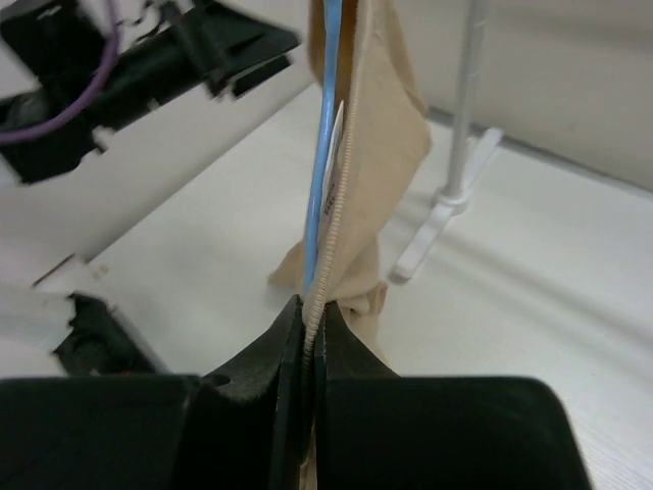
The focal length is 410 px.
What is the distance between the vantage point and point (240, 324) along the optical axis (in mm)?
661

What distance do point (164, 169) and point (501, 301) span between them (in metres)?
0.714

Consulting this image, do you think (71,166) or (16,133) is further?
(71,166)

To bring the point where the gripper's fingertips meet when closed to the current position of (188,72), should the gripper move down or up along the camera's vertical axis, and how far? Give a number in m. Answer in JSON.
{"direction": "up", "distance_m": 0.174}

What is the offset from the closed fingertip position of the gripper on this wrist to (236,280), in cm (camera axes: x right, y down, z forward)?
(-15.8, 3.8, 56.5)

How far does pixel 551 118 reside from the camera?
70.9 cm

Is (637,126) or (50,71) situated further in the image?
(637,126)

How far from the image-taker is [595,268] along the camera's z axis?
59.4 centimetres

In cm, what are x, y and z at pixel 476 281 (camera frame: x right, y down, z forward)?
(22.9, 5.2, 62.1)

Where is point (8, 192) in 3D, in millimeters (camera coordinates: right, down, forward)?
(-545, -94, 679)

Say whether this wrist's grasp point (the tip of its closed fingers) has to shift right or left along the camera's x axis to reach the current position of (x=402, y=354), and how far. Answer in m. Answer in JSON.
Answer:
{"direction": "right", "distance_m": 0.111}

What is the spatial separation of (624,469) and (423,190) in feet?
1.605

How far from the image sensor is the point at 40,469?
0.029 meters

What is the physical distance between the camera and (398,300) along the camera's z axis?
0.629m

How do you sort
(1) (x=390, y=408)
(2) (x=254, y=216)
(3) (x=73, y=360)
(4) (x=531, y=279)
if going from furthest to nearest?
(2) (x=254, y=216) → (4) (x=531, y=279) → (3) (x=73, y=360) → (1) (x=390, y=408)

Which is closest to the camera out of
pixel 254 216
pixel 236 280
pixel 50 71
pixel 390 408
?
pixel 390 408

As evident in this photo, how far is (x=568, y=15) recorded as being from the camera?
586 mm

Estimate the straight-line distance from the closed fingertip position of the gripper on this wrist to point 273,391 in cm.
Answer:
8.4

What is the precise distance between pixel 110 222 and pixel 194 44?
0.615 metres

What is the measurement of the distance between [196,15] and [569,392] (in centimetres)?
59.1

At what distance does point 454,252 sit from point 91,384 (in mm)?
664

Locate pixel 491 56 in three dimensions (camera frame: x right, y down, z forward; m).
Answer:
(0.290, -0.341, 0.712)

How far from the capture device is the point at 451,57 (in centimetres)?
76.9

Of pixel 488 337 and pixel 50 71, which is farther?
pixel 488 337

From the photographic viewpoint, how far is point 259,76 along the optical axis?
421 millimetres

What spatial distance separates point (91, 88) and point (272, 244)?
43.9 cm

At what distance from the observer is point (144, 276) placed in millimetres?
766
